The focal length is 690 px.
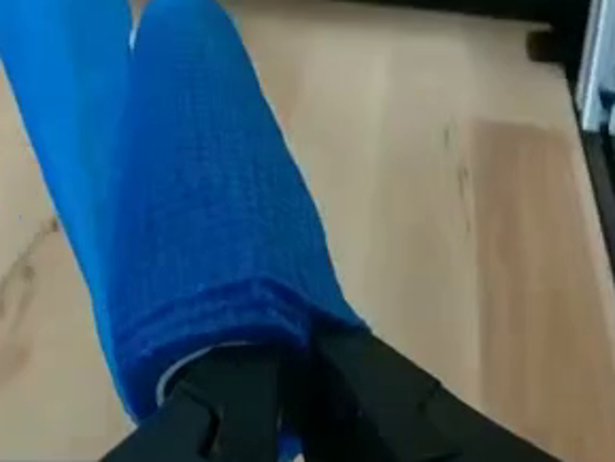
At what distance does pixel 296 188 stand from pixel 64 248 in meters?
0.19

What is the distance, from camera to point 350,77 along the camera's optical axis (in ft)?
1.27

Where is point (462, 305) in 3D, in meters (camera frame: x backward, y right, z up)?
(-0.277, 0.059, -0.029)

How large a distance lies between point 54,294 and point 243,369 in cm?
20.2

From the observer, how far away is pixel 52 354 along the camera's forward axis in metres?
0.24

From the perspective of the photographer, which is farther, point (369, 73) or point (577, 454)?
point (369, 73)

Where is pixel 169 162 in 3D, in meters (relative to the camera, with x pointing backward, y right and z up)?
(-0.113, -0.023, 0.011)

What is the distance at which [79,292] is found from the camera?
260mm

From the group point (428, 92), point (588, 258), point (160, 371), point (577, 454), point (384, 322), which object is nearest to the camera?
point (160, 371)

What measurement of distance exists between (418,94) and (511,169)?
0.07 meters

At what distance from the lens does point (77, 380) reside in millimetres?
234

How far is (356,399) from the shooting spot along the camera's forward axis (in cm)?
7.2

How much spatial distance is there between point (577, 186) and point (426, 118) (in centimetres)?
7.9

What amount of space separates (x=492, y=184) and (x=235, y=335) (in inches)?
10.34

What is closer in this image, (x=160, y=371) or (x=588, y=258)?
(x=160, y=371)

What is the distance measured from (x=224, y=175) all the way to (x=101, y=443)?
144 millimetres

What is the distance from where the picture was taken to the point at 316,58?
398 mm

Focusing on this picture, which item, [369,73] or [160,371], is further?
[369,73]

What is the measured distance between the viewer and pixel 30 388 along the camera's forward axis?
0.751ft

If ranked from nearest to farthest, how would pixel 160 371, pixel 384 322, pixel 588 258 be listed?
pixel 160 371 → pixel 384 322 → pixel 588 258

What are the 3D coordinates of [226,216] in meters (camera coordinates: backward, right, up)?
(-0.103, -0.012, 0.002)

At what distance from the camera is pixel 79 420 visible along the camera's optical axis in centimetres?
22.3

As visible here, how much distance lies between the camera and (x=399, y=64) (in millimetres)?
399
